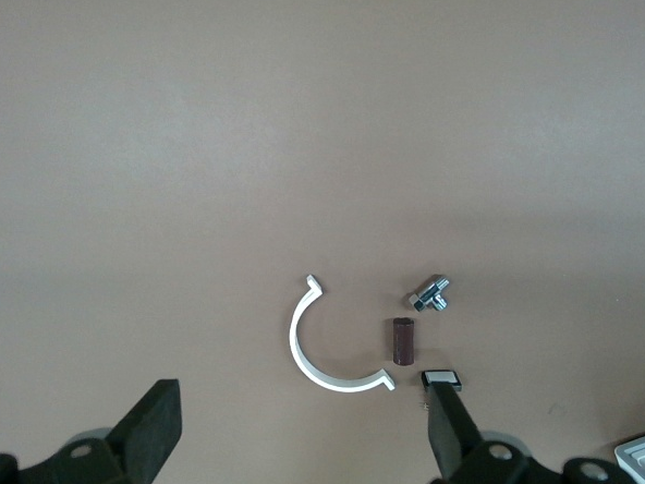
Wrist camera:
Can you tell how far the spot at pixel (342,196) is from the camera? No need to be exact.
Answer: about 574 mm
Estimate the camera's range to the spot at pixel (108,258). No need to be exact.
Answer: about 597 mm
I want to know how far the spot at pixel (473,140) is from the camera. No need to be exact.
Answer: about 557 mm
